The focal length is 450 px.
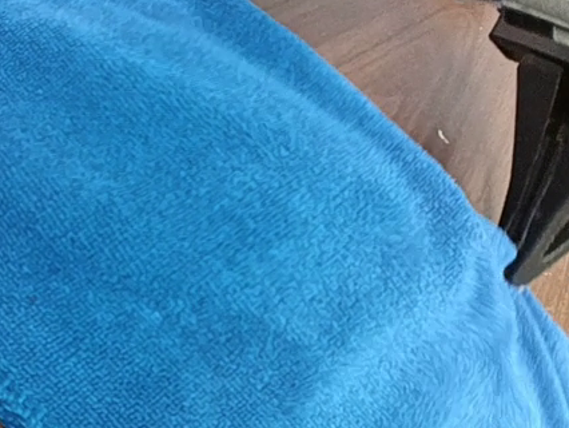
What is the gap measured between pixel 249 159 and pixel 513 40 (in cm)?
10.6

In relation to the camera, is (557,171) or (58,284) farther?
(557,171)

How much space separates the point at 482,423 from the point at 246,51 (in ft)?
0.466

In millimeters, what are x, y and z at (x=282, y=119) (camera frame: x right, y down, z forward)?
(0, -28, 131)

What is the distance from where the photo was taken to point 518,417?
131mm

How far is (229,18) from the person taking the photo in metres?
0.142

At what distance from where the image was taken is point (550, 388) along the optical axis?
5.70 inches

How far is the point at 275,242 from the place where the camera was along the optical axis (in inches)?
4.56

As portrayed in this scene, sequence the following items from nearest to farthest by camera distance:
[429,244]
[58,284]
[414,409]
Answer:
[58,284] → [414,409] → [429,244]

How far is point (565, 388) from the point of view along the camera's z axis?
14.9 cm

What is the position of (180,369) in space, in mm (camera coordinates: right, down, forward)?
(-23, 34, 93)

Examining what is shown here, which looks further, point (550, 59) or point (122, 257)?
point (550, 59)

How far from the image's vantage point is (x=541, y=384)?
0.145 meters

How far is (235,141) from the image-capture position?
4.76 inches

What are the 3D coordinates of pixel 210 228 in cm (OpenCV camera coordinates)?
(-1.8, 0.3, 11.0)

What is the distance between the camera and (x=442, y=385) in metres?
0.122

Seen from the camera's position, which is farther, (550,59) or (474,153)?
(474,153)

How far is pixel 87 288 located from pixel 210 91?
0.064 m

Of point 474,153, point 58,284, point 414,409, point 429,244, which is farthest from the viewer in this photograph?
point 474,153

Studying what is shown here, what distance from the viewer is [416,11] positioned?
0.225m

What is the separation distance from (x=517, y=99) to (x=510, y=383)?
99mm

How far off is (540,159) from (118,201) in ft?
0.442
